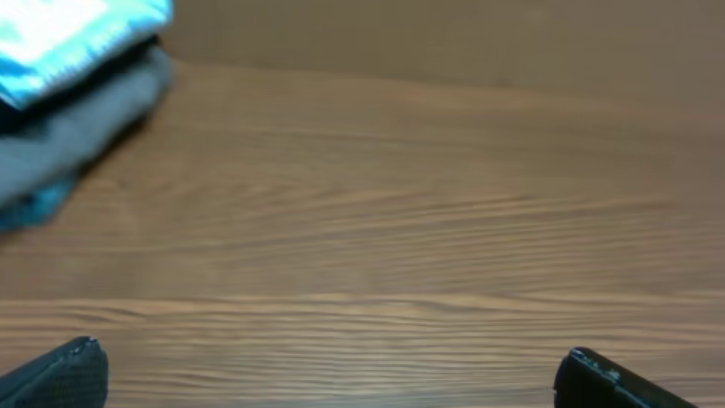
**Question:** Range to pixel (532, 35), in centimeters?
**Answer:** 63.3

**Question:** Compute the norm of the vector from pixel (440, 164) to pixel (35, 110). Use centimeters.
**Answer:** 34.5

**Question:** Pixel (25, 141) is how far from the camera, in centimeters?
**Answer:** 30.0

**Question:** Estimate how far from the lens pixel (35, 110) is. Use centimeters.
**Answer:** 30.7

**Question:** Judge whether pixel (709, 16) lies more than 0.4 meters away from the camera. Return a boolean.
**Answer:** True

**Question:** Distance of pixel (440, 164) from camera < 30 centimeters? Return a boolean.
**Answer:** False

